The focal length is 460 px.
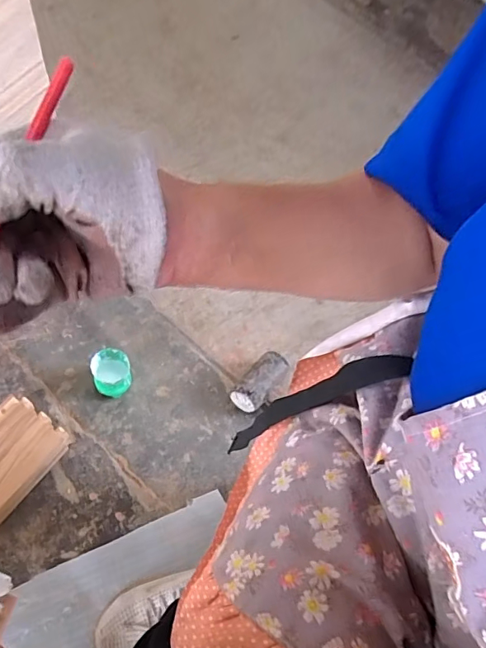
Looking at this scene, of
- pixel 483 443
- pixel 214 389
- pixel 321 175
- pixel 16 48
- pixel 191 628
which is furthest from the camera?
pixel 321 175

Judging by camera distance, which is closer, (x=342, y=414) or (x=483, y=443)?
(x=483, y=443)

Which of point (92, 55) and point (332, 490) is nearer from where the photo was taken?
point (332, 490)

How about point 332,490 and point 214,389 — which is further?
point 214,389

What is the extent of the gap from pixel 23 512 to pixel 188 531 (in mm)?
266

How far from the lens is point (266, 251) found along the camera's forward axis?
0.988 feet

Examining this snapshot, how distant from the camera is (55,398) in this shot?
0.735 meters

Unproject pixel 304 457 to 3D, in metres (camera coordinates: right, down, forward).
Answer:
(0.049, 0.113, 0.379)

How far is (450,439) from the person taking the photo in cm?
23.5

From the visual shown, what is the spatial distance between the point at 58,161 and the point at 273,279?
152 mm

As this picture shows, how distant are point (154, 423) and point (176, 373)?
3.87 inches

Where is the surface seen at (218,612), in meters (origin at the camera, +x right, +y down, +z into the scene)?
(-0.014, 0.197, 0.279)

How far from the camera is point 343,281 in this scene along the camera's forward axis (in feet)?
1.131

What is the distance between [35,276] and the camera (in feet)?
0.670

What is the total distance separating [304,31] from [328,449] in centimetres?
122.3

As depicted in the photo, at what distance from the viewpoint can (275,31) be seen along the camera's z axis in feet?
4.399

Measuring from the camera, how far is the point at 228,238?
273 mm

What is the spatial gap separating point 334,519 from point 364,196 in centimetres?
21.0

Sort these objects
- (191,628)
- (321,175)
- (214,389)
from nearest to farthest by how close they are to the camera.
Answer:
1. (191,628)
2. (214,389)
3. (321,175)

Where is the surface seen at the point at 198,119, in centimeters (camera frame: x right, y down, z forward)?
(-11.5, -40.6, 115.3)

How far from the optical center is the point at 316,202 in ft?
1.039

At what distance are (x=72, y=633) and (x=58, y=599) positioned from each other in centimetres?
5.4

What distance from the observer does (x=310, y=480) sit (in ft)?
1.159
